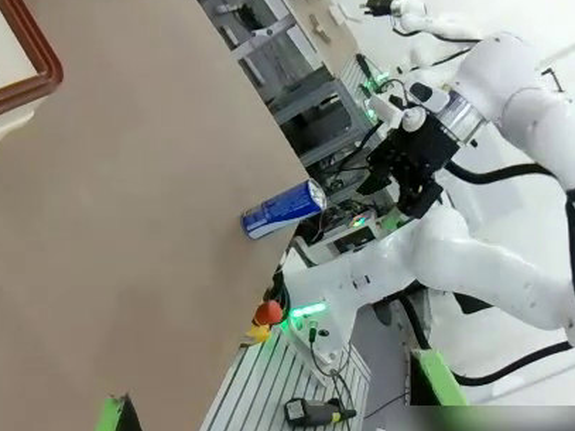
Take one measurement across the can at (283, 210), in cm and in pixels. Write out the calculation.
Real size ~ 13.7 cm
Edges: (244, 230), (323, 191)
Size in pixels = sqrt((323 - 244)**2 + (230 - 191)**2) = 88 px
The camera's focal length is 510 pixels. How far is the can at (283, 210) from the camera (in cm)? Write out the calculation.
Depth = focal length * real size / size in pixels = 510 * 13.7 / 88 = 79.4 cm
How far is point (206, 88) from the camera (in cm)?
87.4
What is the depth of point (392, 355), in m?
3.418
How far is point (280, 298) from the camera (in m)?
0.989
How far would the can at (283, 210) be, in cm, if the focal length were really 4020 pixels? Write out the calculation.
Depth = focal length * real size / size in pixels = 4020 * 13.7 / 88 = 625.8 cm
